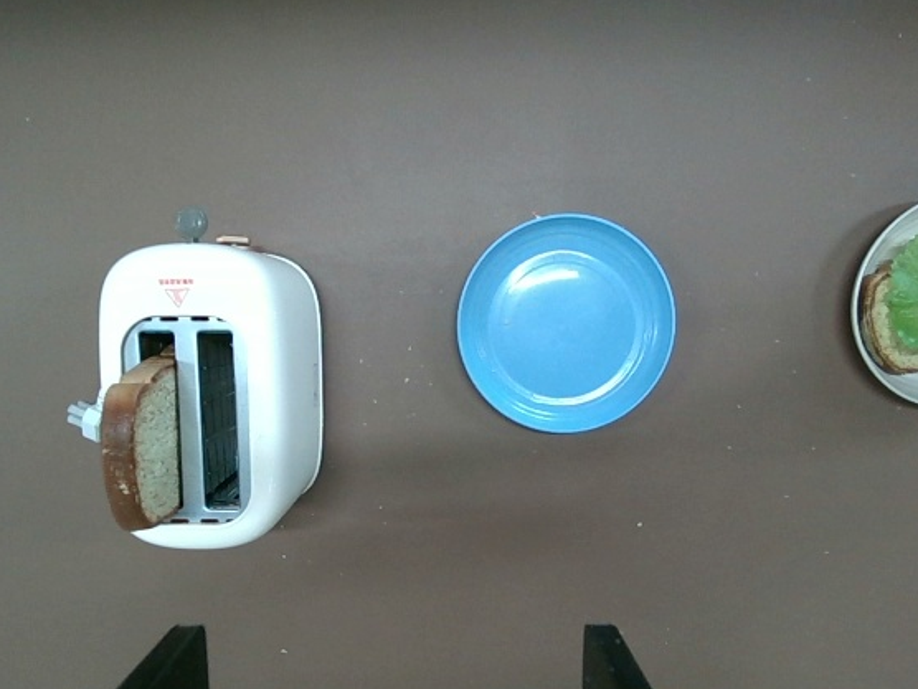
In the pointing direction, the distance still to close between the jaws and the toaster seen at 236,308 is 11 inches.
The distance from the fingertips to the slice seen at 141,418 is 12 inches.
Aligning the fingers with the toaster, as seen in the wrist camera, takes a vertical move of 4 inches up.
